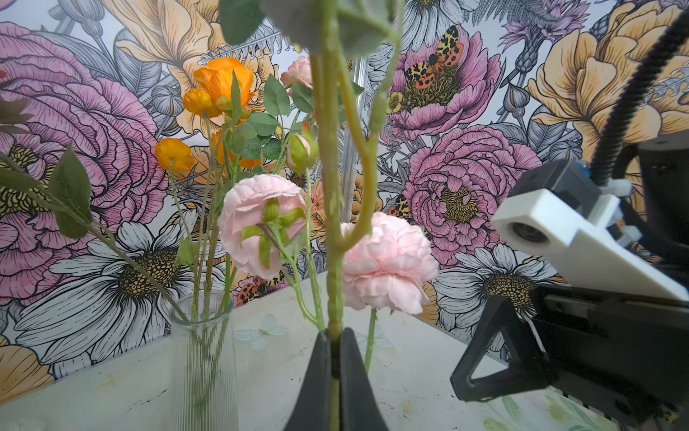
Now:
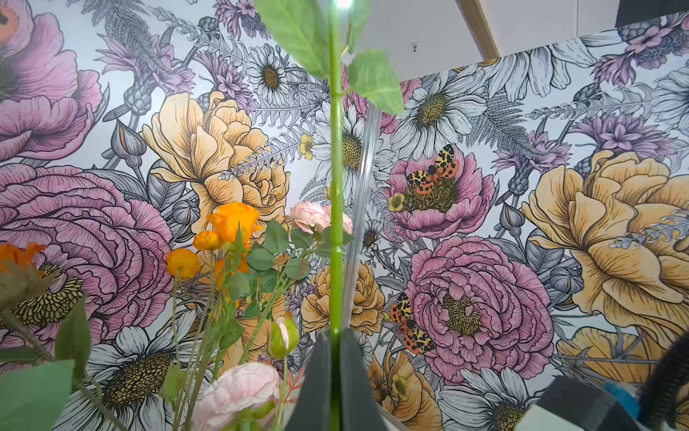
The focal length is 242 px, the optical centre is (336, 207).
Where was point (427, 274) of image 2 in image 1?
[426, 172]
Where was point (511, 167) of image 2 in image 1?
[521, 41]
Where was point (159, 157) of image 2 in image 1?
[123, 27]
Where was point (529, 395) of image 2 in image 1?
[517, 264]
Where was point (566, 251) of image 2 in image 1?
[569, 124]
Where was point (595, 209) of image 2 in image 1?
[605, 74]
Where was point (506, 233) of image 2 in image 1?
[509, 116]
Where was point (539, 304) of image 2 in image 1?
hidden
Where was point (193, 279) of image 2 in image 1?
[188, 178]
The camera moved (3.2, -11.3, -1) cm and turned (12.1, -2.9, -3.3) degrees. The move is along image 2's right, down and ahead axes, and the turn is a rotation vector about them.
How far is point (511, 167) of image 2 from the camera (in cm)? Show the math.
In image 1: (521, 41)
Lens distortion: small, but non-square pixels can throw off triangulation
Depth by eye ≈ 58.6 cm
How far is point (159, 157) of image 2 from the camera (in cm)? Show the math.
In image 1: (123, 27)
Lens distortion: small, but non-square pixels can throw off triangulation
Depth by eye ≈ 47.0 cm
